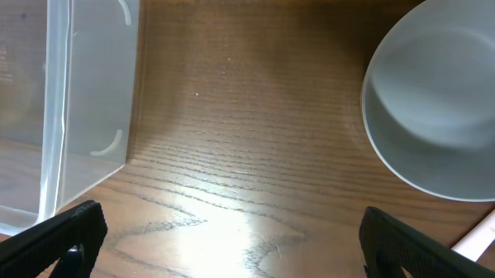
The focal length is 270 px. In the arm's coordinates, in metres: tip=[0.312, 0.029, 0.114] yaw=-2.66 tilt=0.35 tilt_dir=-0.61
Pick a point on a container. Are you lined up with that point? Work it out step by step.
Container: pixel (430, 84)
Spot straight below the gripper: (255, 153)
Gap right in the image ≈ 0.123 m
Gap up in the image ≈ 0.054 m
Image right, in the arm's axes = (cos(yaw), sin(yaw)) = (cos(-2.66), sin(-2.66)) = (-0.886, -0.463)
Image up, in the arm's axes = (-sin(yaw), cos(yaw)) = (0.463, -0.886)
Move = gap right * image right + gap up * image up = 0.123 * (-0.886, -0.463) + 0.054 * (0.463, -0.886) = (-0.084, -0.105) m
New position = tip + move = (0.312, 0.029) + (-0.084, -0.105) = (0.228, -0.076) m
Length of the move = sqrt((-0.084)^2 + (-0.105)^2) = 0.134 m
Lined up (within 0.02 m)? 0.134 >= 0.02, so no
